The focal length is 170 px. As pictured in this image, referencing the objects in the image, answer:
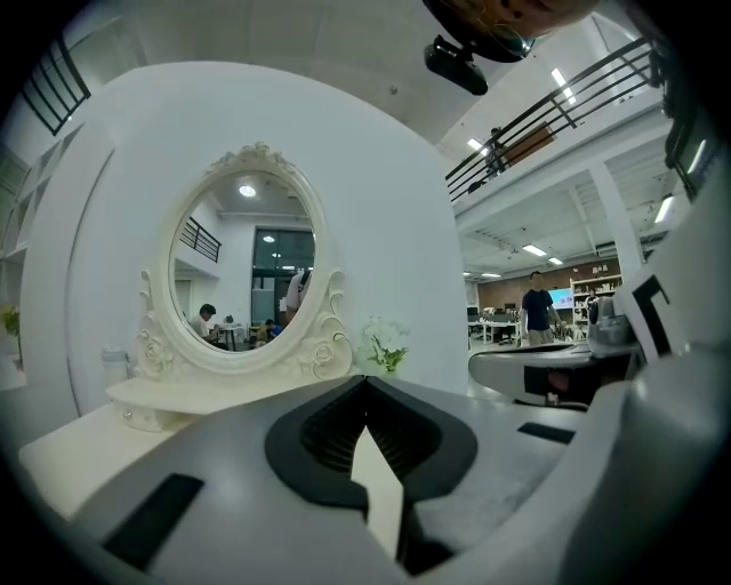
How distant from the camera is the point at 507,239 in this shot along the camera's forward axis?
131.20 inches

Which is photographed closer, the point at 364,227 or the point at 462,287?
the point at 364,227

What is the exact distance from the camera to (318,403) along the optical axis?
0.072 meters

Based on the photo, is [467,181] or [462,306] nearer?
[462,306]

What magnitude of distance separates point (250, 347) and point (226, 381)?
0.111 metres

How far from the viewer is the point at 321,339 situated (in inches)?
17.62

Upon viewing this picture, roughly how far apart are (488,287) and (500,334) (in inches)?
67.21

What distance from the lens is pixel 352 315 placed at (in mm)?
518

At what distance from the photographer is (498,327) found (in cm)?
482.2

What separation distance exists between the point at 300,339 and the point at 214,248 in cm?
38.7

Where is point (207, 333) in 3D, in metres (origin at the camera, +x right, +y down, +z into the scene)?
(-0.444, 0.116, 0.379)

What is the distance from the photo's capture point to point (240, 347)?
1.294 ft

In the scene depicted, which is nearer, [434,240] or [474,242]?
[434,240]

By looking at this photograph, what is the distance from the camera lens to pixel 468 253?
12.974 ft

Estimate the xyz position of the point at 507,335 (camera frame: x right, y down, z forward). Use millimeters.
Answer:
(4614, 1403, 4545)

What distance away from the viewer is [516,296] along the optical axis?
191.55 inches

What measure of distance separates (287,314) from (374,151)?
771 mm

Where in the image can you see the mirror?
[242,273]
